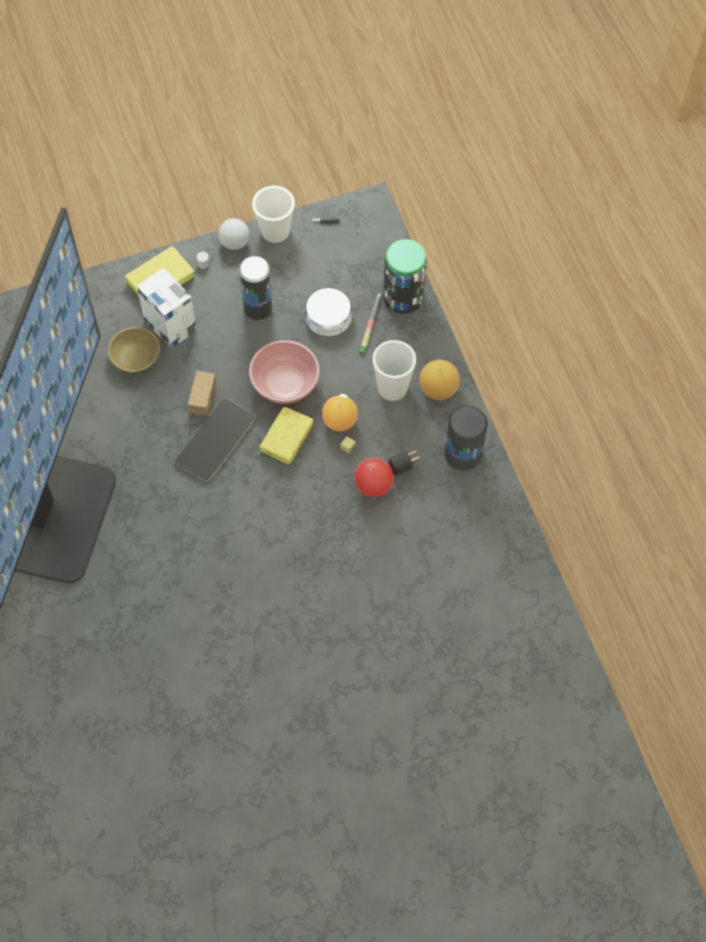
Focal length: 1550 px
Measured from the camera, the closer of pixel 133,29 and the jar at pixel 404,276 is the jar at pixel 404,276.
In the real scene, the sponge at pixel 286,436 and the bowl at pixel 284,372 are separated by 0.14 meters, point to point.
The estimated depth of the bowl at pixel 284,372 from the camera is 2.77 meters.
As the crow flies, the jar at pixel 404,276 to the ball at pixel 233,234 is 0.35 meters.
